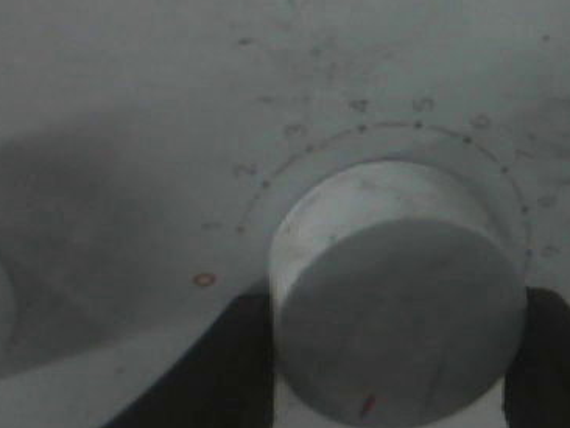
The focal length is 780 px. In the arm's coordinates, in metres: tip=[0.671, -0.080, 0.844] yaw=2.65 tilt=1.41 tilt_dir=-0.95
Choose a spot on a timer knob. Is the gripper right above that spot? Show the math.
Timer knob: at (396, 270)
Where the gripper would land: (388, 347)
Offset right in the picture ≈ 0.016 m
Offset up in the picture ≈ 0.012 m
Picture right, in the arm's axes = (cos(yaw), sin(yaw)) = (cos(2.65), sin(2.65)) = (-0.882, 0.472)
Picture up, in the arm's axes = (-sin(yaw), cos(yaw)) = (-0.472, -0.882)
Move = offset right × picture right + offset up × picture up = 0.016 × (-0.882, 0.472) + 0.012 × (-0.472, -0.882) = (-0.020, -0.003) m
New position = tip + move = (0.671, -0.080) + (-0.020, -0.003) = (0.651, -0.083) m
Length of the move = √((-0.020)² + (-0.003)²) = 0.02022 m
Lined up (within 0.02 m)? 0.02022 ≥ 0.02, so no
